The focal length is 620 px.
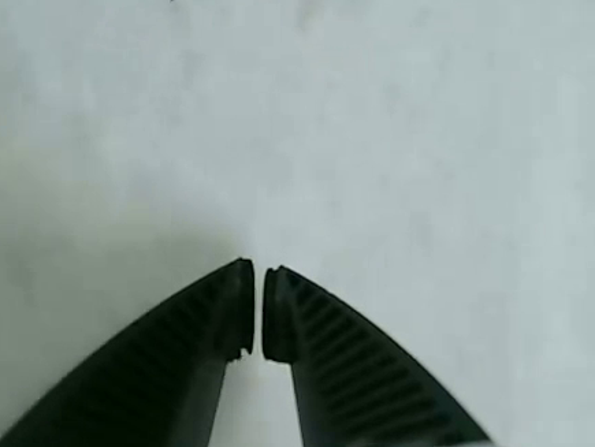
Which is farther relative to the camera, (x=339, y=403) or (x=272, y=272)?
(x=272, y=272)

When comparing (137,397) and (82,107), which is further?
(82,107)

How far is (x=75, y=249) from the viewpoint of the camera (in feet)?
0.455

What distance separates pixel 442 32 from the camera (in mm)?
148

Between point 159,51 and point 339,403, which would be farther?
point 159,51

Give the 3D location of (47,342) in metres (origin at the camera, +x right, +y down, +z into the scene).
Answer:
(-0.055, 0.026, 0.137)

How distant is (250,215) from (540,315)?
0.238 ft

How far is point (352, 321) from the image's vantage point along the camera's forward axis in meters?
0.110

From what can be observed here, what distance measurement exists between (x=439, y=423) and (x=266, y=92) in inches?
3.35

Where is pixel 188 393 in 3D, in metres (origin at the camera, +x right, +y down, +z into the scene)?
(-0.017, 0.026, 0.095)

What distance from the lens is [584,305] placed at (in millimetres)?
152

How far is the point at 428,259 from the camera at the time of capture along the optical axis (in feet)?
0.482

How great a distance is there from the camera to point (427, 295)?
0.147 metres

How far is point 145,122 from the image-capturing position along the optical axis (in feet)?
0.462

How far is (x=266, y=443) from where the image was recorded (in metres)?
0.142

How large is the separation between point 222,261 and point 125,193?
0.089 feet

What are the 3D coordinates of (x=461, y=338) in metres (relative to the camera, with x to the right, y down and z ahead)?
(0.038, 0.027, 0.148)

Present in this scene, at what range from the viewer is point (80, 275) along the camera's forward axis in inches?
5.46

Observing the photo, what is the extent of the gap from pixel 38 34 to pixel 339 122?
0.235 ft

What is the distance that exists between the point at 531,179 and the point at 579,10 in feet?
0.141
